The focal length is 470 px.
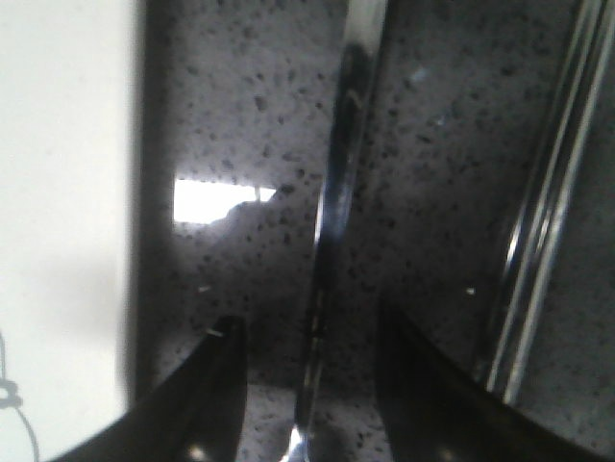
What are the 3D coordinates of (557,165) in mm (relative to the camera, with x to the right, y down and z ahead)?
(60, -13, 112)

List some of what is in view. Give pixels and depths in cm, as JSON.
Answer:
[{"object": "slim shiny metal utensil handle", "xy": [341, 164], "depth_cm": 11.4}]

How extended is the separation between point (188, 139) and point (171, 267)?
0.110 feet

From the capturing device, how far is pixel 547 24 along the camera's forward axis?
10.5 centimetres

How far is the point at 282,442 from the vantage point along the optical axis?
13.5cm

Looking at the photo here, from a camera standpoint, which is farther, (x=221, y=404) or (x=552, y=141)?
(x=552, y=141)

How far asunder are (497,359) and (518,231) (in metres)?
0.035

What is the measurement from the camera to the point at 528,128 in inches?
4.35

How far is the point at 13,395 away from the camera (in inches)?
5.21

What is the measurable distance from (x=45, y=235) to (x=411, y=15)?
103 mm

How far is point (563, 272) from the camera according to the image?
119 mm

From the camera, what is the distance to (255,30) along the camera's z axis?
0.354ft

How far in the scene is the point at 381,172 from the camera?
0.377 feet

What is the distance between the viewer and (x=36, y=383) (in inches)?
5.16

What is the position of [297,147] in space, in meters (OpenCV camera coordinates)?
(-0.002, -0.017, 0.114)

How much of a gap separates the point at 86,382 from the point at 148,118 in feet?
0.242

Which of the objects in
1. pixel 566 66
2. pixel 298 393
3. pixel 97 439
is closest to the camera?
pixel 97 439

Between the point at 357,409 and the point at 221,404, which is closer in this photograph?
the point at 221,404
